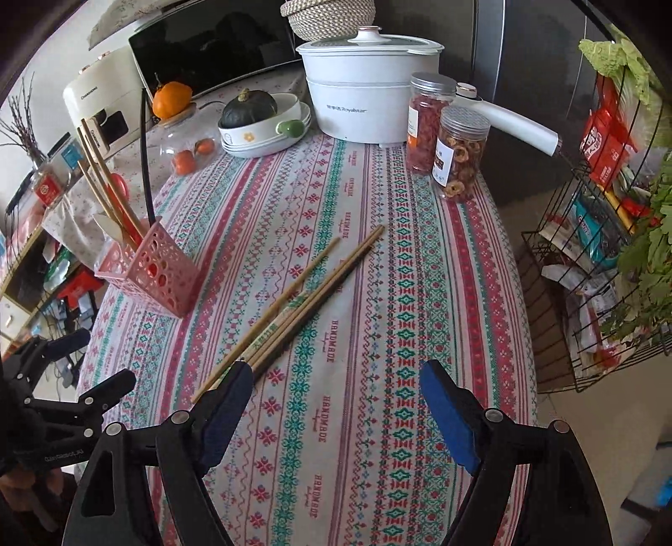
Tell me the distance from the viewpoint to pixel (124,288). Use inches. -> 8.4 in
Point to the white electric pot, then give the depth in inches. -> (370,93), 10.8 in
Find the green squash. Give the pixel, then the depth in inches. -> (248,108), 12.7 in
